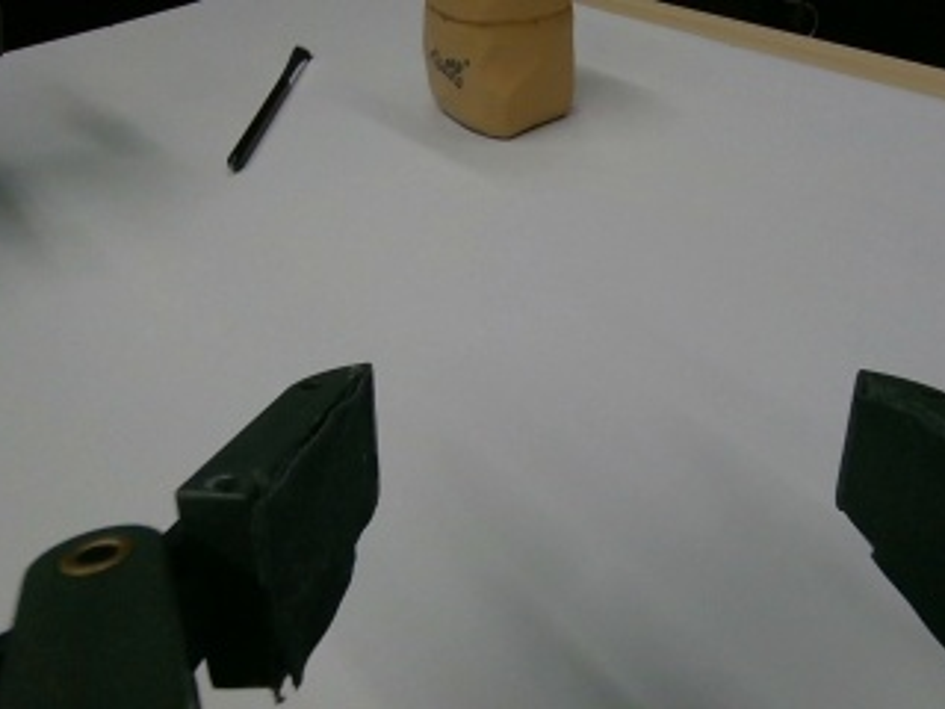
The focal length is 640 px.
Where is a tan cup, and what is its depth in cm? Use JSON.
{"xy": [497, 39], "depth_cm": 30.1}
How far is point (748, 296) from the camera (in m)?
0.24
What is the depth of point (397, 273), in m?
0.26
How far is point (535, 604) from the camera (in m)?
0.16
